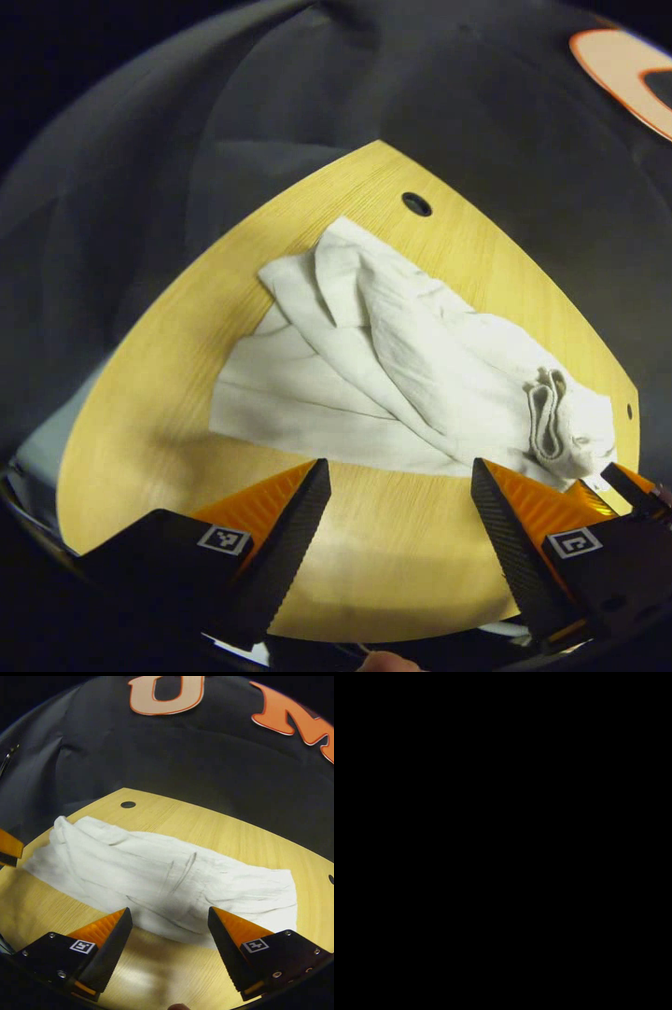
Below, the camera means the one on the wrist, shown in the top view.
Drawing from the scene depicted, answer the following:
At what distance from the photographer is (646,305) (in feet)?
1.18

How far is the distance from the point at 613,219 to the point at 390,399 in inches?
18.96

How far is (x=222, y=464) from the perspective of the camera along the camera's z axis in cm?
18.6

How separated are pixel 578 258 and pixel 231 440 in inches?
24.28

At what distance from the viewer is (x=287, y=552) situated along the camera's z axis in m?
0.08

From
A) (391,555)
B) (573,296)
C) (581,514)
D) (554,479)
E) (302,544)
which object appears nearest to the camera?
(581,514)

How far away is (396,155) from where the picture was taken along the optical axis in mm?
441

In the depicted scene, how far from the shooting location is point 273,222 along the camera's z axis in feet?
0.92

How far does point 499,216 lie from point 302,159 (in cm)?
39.3

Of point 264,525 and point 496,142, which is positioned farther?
point 496,142

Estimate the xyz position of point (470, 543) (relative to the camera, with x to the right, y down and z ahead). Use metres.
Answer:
(0.121, 0.242, 0.212)

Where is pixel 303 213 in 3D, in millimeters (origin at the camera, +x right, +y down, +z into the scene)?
(-41, -149, 301)

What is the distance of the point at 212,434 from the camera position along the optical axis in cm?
19.3

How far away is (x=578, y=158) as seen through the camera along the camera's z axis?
0.814 feet

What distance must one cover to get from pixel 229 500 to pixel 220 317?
0.529 ft

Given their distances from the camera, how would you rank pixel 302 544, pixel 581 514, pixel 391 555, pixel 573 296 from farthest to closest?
pixel 573 296
pixel 391 555
pixel 302 544
pixel 581 514

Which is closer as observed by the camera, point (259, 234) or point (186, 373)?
point (186, 373)

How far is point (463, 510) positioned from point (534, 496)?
18.9 centimetres

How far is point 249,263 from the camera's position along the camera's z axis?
25.3 cm

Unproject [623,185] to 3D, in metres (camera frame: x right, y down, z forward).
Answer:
(0.399, -0.266, 0.224)

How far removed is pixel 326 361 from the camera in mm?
235

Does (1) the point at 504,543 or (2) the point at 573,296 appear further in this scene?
(2) the point at 573,296

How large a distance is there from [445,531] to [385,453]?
0.12m
